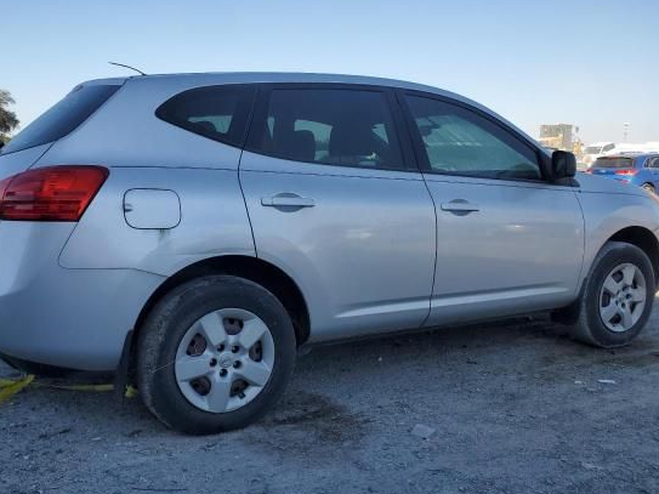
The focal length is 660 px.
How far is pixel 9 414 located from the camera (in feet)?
11.3

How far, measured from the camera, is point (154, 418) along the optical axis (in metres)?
3.40

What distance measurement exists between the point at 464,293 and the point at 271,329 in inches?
52.5

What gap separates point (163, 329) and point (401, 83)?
6.91ft

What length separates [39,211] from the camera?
2835 mm

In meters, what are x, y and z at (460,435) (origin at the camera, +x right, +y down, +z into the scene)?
(0.65, 0.93, 3.25)

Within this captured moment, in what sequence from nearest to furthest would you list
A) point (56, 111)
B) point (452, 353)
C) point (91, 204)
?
point (91, 204) → point (56, 111) → point (452, 353)

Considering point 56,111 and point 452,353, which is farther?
point 452,353

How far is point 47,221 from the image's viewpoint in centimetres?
283

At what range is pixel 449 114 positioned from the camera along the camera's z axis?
13.6ft

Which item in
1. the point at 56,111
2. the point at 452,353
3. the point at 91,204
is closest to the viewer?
the point at 91,204

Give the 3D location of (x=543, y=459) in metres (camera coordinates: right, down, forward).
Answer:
(0.97, 0.97, 2.99)

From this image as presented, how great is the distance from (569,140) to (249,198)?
40.7 m

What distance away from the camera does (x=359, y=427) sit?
3334mm

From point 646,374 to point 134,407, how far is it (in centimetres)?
319

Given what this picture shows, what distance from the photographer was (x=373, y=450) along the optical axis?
306 cm

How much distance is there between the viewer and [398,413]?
354cm

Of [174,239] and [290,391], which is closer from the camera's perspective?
[174,239]

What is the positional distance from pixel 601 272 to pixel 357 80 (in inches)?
86.3

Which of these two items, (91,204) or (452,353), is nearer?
(91,204)

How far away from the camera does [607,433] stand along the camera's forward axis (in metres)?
3.29

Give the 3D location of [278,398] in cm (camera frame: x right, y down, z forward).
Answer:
(-26, 78, 334)

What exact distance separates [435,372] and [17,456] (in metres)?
2.47
